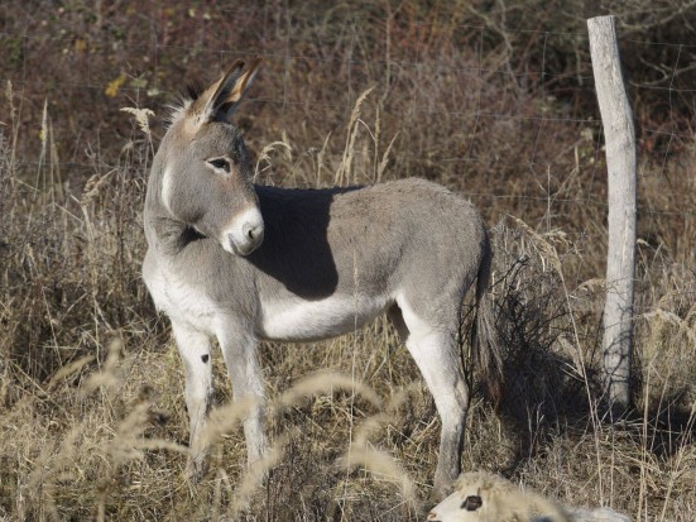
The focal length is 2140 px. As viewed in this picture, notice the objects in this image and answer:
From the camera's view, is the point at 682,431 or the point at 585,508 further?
the point at 682,431

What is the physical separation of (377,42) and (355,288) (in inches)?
447

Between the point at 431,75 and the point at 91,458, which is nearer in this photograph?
the point at 91,458

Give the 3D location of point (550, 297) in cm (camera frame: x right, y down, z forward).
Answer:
(101, 18, 1070)

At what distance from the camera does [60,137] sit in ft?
58.6

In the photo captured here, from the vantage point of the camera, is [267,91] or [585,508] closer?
[585,508]

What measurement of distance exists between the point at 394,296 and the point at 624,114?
193 cm

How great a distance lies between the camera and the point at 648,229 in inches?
652

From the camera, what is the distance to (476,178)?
53.5ft

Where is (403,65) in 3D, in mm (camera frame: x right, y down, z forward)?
(446, -1571, 17142)

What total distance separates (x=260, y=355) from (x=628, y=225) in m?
2.06

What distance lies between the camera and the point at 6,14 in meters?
20.5

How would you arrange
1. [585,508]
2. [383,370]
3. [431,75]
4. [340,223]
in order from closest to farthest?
[585,508] < [340,223] < [383,370] < [431,75]

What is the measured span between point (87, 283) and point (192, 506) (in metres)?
3.35

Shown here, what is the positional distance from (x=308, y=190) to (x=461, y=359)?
40.8 inches

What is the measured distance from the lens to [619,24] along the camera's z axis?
20010mm

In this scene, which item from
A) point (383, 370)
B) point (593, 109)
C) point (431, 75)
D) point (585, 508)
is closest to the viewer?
point (585, 508)

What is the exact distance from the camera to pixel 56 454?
8.98m

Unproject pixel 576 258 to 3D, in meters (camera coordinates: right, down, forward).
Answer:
(1.56, -0.02, 14.55)

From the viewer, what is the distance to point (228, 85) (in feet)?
28.4

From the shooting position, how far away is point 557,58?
72.9 feet

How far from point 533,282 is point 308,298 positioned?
2004mm

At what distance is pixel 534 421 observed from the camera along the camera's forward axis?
33.5 ft
